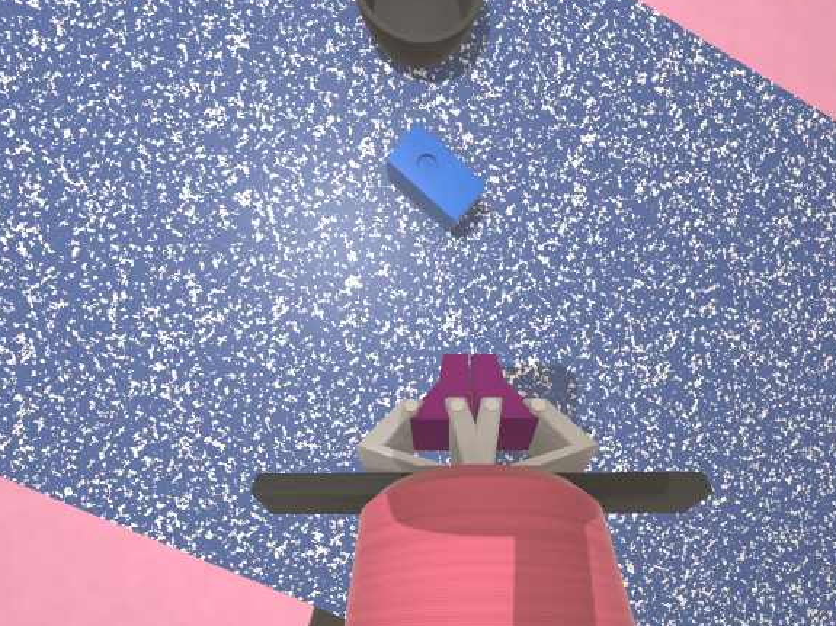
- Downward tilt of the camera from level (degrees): 87
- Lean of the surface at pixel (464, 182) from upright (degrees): 90
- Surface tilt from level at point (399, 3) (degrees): 0
